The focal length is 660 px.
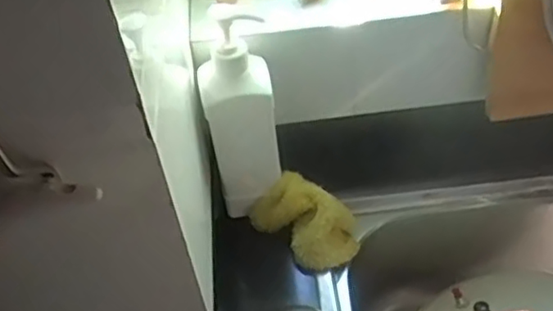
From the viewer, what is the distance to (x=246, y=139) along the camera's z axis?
2.481 feet

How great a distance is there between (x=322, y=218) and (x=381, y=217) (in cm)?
10.6

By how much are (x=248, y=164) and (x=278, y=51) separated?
0.137 m

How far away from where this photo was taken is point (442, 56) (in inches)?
30.97

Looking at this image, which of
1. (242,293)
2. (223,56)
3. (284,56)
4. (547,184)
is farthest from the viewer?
(242,293)

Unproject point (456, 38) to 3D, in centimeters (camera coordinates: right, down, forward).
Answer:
(21.0, -13.7, 76.7)

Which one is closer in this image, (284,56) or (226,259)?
(284,56)

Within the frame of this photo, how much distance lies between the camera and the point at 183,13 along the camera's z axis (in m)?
0.784

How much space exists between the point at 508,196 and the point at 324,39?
1.047ft

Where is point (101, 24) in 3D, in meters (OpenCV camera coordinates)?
(-0.104, -0.078, 0.396)

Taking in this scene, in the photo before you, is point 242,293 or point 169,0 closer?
point 169,0

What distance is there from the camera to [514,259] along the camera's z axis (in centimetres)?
92.5

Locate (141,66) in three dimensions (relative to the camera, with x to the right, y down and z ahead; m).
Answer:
(-0.140, -0.092, 0.684)

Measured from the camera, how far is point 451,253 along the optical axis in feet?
3.067

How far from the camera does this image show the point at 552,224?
88.1 cm

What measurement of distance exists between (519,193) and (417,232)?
5.60 inches

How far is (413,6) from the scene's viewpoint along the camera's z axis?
0.766 metres

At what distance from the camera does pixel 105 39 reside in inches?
15.91

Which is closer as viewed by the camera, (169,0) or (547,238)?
(169,0)

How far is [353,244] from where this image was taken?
2.662 ft

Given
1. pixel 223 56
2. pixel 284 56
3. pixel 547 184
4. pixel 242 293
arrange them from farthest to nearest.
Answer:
1. pixel 242 293
2. pixel 547 184
3. pixel 284 56
4. pixel 223 56

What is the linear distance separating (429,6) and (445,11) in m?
0.020

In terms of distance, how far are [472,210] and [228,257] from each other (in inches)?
14.19
